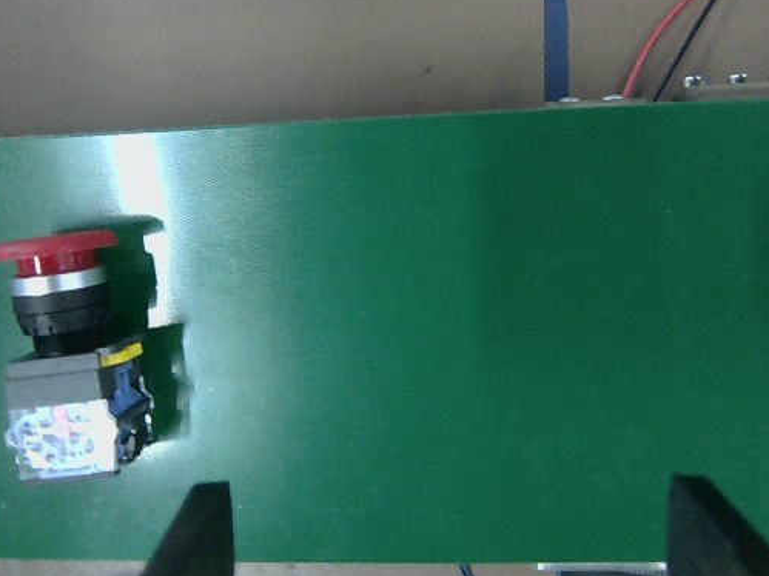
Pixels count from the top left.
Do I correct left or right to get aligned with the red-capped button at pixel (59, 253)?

left

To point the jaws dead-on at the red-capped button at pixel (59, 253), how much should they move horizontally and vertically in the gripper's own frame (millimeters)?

left 121, up 44

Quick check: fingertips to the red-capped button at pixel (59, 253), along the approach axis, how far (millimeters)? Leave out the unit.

79

